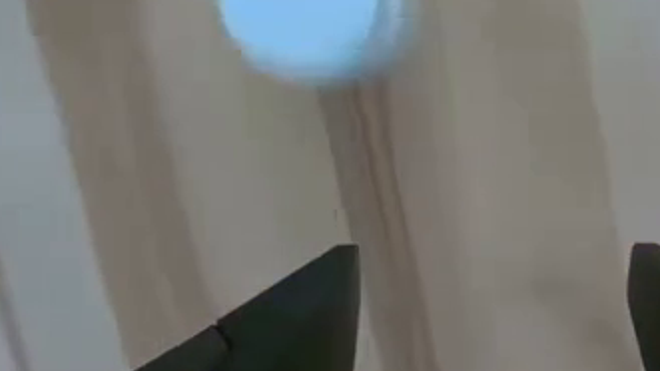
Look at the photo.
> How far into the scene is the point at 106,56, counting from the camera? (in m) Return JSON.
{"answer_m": 0.228}
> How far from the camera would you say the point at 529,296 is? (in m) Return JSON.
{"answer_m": 0.209}
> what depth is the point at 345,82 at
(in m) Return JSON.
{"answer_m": 0.210}
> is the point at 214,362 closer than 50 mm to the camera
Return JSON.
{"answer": false}
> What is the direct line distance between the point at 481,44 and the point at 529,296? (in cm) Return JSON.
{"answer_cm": 8.4}
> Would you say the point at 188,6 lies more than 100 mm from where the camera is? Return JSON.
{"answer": true}
